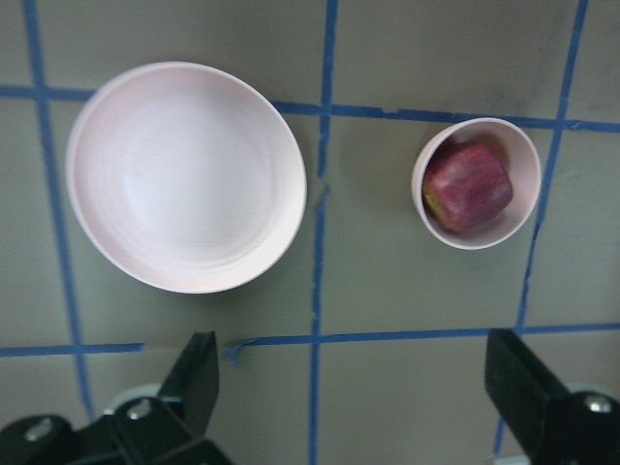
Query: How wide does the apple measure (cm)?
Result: 7.2 cm
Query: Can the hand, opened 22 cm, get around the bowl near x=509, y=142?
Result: yep
